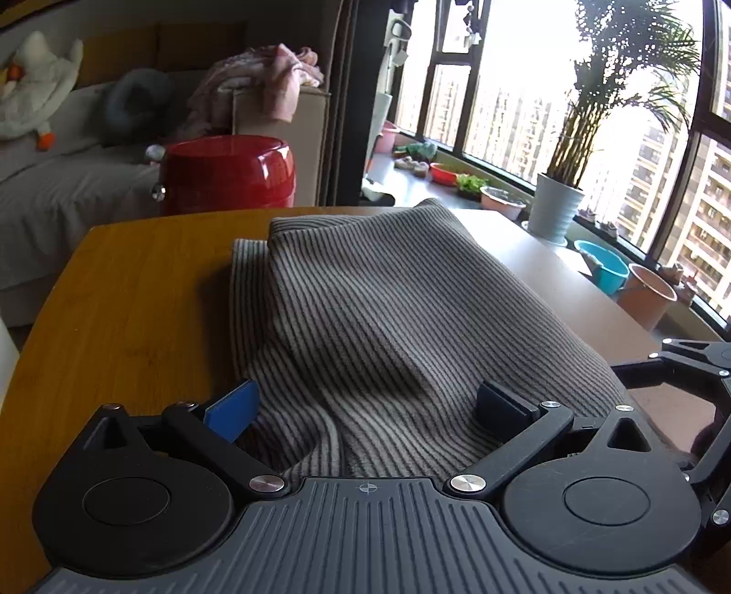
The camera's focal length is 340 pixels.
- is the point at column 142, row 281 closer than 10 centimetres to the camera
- nope
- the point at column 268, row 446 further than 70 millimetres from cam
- yep
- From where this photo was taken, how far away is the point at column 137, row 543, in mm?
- approximately 38 millimetres
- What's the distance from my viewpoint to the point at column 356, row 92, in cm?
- approximately 116.8 centimetres
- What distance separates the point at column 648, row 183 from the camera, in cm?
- approximately 135.2 centimetres
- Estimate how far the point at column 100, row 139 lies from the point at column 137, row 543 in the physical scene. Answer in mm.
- approximately 1441 millimetres
